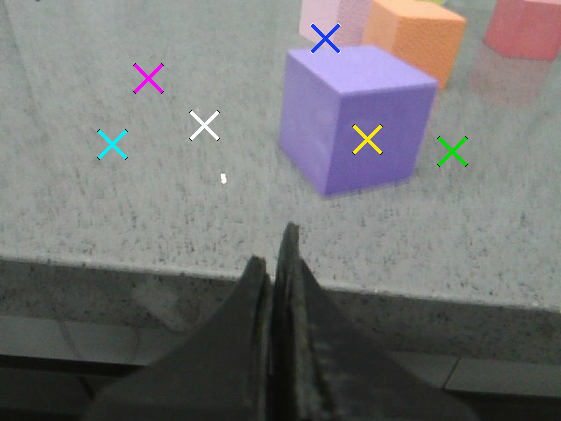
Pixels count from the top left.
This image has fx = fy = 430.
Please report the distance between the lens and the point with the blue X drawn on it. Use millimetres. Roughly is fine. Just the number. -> 449
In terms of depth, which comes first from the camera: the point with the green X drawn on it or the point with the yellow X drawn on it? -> point with the yellow X drawn on it
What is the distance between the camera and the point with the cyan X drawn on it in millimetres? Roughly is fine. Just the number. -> 256
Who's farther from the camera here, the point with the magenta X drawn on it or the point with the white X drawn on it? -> point with the magenta X drawn on it
